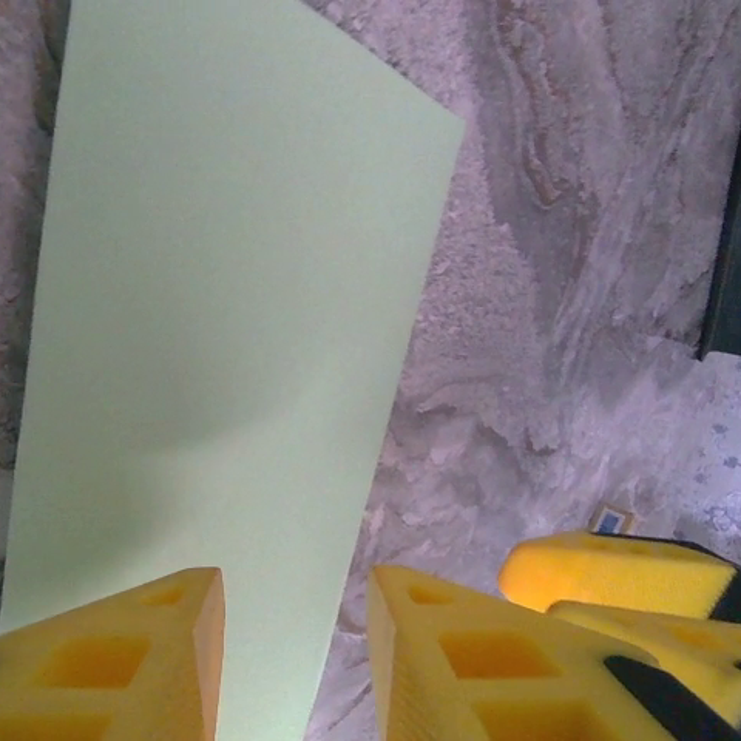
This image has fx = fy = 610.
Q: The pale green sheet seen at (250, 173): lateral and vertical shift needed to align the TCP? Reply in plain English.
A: 0.008 metres left and 0.057 metres up, roughly.
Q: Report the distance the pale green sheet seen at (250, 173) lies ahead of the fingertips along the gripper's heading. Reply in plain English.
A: 0.040 metres in the pointing direction.
